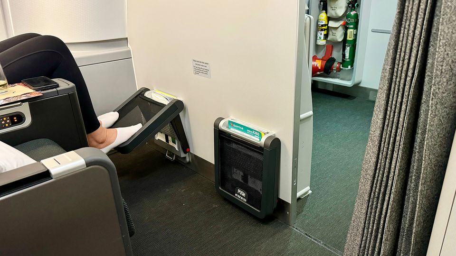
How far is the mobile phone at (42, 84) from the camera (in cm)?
123.5
